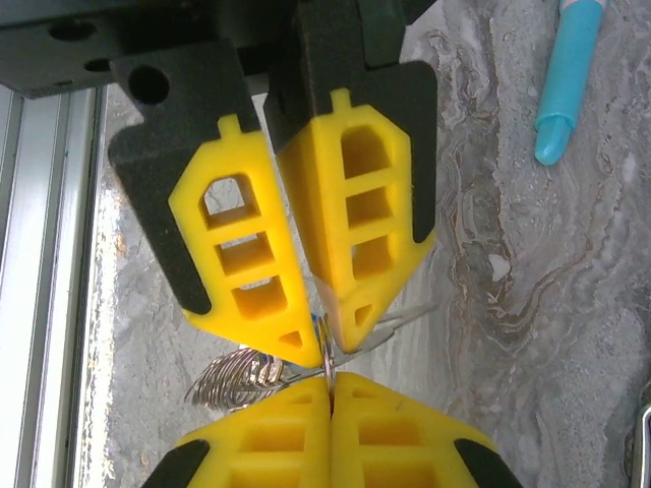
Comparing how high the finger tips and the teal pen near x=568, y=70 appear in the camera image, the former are lower.
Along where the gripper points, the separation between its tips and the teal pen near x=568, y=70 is 307 mm.
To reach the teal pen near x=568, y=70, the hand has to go right.
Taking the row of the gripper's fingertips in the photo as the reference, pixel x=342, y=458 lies below it.
